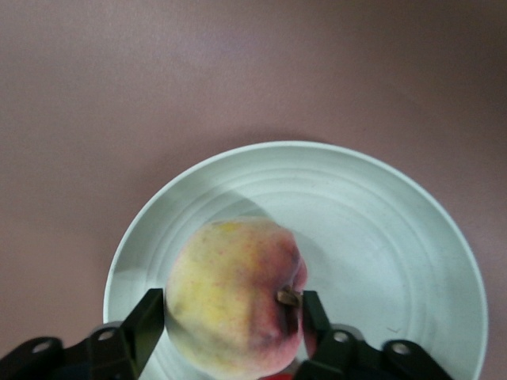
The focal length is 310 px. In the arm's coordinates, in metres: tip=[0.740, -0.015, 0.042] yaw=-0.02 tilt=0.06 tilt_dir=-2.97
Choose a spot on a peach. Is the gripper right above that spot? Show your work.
Peach: at (236, 281)
Going straight down, the gripper lands at: (235, 302)
Gap right in the picture ≈ 0.005 m
Gap up in the picture ≈ 0.026 m
Picture right, in the arm's axes = (cos(yaw), sin(yaw)) = (cos(-0.02), sin(-0.02)) = (1.000, -0.020)
Picture up, in the arm's axes = (-sin(yaw), cos(yaw)) = (0.020, 1.000)
Move = gap right × picture right + gap up × picture up = 0.005 × (1.000, -0.020) + 0.026 × (0.020, 1.000) = (0.006, 0.026) m
Target = tip + move = (0.740, -0.015) + (0.006, 0.026) = (0.746, 0.011) m
Length of the move = √(0.006² + 0.026²) = 0.027 m
Lined up (within 0.02 m)? 0.027 ≥ 0.02, so no
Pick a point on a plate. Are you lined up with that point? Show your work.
Plate: at (393, 271)
Going straight down, the gripper lands at: (235, 302)
Gap right in the picture ≈ 0.098 m
Gap up in the picture ≈ 0.003 m
Picture right, in the arm's axes = (cos(yaw), sin(yaw)) = (cos(-0.02), sin(-0.02)) = (1.000, -0.020)
Picture up, in the arm's axes = (-sin(yaw), cos(yaw)) = (0.020, 1.000)
Move = gap right × picture right + gap up × picture up = 0.098 × (1.000, -0.020) + 0.003 × (0.020, 1.000) = (0.098, 0.001) m
Target = tip + move = (0.740, -0.015) + (0.098, 0.001) = (0.838, -0.014) m
Length of the move = √(0.098² + 0.001²) = 0.098 m
Lined up (within 0.02 m)? 0.098 ≥ 0.02, so no
